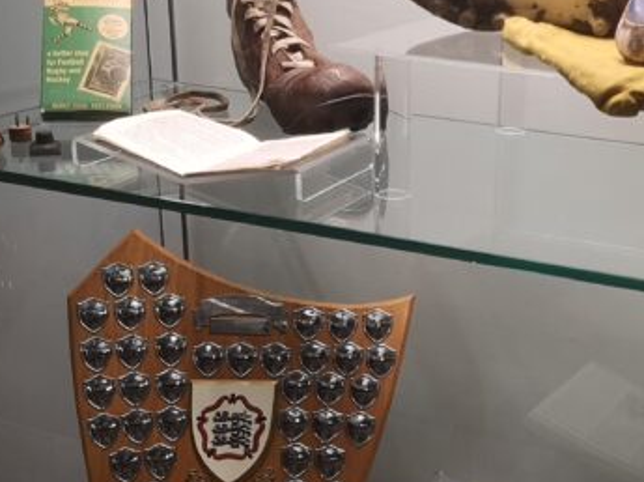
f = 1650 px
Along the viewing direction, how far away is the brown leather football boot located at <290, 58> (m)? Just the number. 1.63
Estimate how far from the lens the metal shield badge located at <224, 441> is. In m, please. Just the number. 1.72
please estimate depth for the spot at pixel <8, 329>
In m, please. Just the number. 1.82
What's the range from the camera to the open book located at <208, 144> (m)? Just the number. 1.60
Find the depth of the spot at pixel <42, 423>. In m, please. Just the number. 1.89
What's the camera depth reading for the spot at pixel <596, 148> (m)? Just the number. 1.68
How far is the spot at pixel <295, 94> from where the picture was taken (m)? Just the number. 1.60
